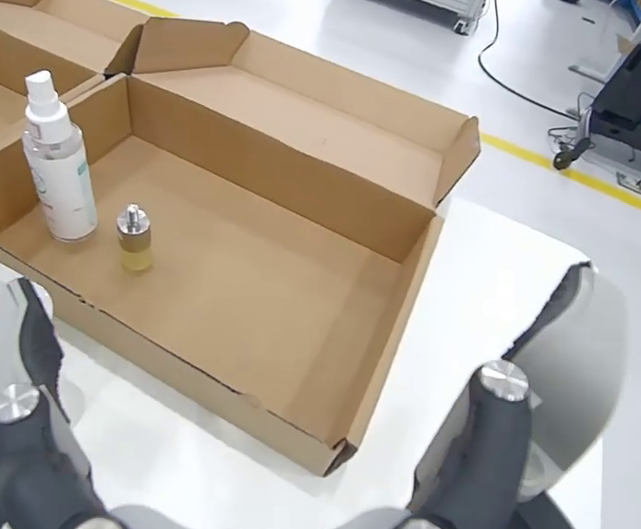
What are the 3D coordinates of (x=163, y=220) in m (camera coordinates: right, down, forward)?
(-0.142, -0.039, 0.384)

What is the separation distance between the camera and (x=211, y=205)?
410mm

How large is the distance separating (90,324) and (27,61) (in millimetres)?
317

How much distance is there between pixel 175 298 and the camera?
339mm

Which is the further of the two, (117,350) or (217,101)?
(217,101)

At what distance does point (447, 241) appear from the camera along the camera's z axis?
45.5 cm

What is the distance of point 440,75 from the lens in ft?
6.753

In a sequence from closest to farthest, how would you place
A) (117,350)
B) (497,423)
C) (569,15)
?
(497,423)
(117,350)
(569,15)

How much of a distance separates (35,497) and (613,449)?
1.220 metres

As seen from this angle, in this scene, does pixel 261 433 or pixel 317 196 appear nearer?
pixel 261 433

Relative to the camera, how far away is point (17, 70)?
425 mm

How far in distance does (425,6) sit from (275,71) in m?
2.543

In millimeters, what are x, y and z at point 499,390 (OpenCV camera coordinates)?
(33, 24, 86)

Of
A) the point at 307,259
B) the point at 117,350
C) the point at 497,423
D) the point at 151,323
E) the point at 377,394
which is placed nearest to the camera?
the point at 497,423

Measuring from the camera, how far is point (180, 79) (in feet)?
1.424

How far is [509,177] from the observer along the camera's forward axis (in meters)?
1.611

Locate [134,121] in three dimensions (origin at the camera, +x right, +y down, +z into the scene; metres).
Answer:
(-0.192, -0.146, 0.432)

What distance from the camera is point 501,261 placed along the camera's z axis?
453 millimetres

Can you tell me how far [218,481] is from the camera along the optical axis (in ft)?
0.876

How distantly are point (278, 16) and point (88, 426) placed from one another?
2343mm

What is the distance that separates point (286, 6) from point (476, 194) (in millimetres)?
1533

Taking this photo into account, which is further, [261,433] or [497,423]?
[261,433]

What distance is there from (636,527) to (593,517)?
82.2 cm
